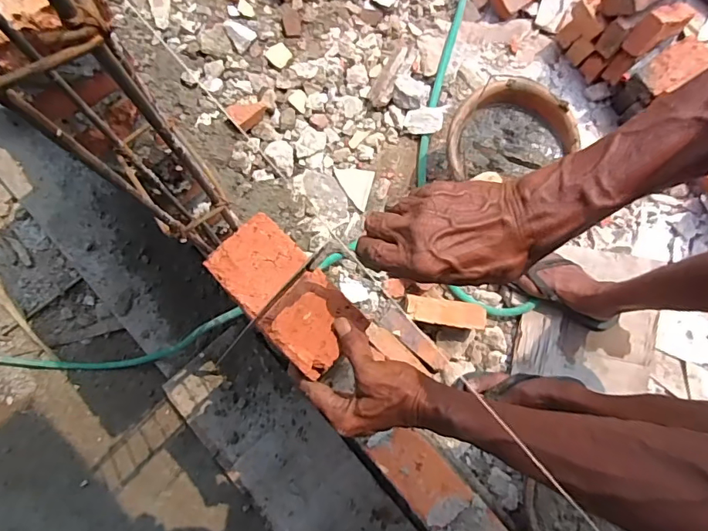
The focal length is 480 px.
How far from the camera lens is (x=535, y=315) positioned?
1.064 m

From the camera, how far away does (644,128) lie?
1.007ft

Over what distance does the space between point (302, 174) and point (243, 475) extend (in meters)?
0.854

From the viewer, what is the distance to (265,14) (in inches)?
46.44

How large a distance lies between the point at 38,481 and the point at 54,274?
0.605 meters

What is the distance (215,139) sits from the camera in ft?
3.556

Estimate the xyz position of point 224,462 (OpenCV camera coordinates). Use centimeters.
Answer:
(-37.0, 56.0, 134.4)

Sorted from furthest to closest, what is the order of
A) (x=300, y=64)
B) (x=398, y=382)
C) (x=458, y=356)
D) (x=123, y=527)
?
(x=123, y=527)
(x=300, y=64)
(x=458, y=356)
(x=398, y=382)

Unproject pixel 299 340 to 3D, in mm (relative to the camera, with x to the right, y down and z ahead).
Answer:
(-51, 70, 444)

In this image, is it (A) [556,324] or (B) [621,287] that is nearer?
(B) [621,287]

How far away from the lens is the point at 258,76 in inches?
44.83

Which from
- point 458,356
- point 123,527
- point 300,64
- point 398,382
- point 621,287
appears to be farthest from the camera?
point 123,527

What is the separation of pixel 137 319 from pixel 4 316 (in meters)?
0.405

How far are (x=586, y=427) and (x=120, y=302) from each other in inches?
54.10

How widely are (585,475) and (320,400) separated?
0.222 m

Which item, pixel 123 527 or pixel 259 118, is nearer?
pixel 259 118

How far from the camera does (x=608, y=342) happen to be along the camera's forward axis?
104.6 centimetres

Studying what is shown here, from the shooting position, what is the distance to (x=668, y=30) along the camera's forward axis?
1.004 m

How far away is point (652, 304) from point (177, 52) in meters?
1.145

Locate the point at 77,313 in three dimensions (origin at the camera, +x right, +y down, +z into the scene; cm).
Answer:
(-85.7, 14.9, 144.4)

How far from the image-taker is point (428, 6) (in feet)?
3.941

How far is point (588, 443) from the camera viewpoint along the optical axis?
333mm
